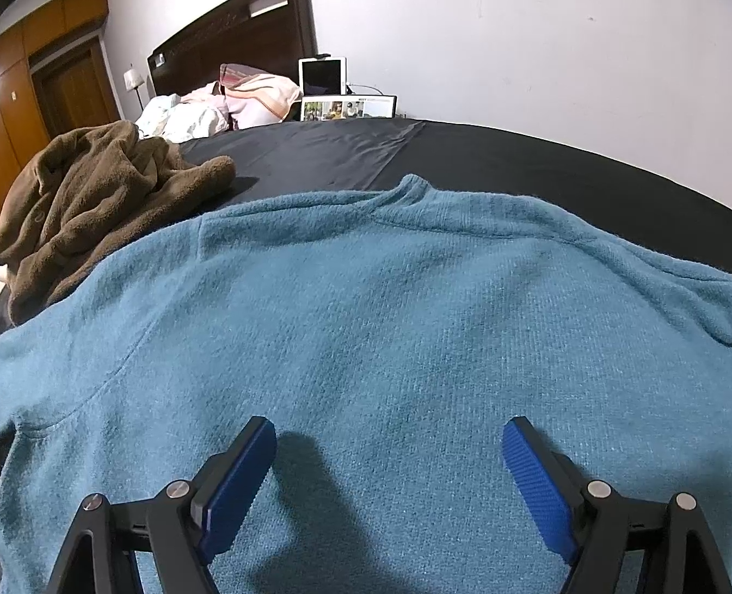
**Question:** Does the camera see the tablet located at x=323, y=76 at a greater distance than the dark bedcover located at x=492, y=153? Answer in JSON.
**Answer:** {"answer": true}

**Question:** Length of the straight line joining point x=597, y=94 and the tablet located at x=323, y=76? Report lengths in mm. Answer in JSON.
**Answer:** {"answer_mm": 734}

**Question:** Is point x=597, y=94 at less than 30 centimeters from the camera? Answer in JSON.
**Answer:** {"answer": false}

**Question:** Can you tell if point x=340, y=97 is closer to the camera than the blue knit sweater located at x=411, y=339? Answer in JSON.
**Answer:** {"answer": false}

